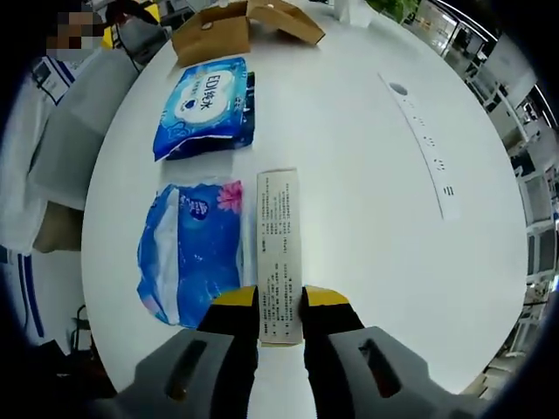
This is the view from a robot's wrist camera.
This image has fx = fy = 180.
1. What's the distance from my viewpoint to the blue pack near (x=190, y=253)?
A: 0.372 metres
B: 0.206 metres
C: 0.063 metres
D: 0.114 metres
D
2. Not the length, the width: how wide is the slim white box near (x=279, y=253)?
A: 0.027 metres
B: 0.053 metres
C: 0.014 metres
D: 0.104 metres
A
3. Guess how far the slim white box near (x=279, y=253) is from the lens.
A: 0.059 metres
B: 0.107 metres
C: 0.358 metres
D: 0.196 metres
B
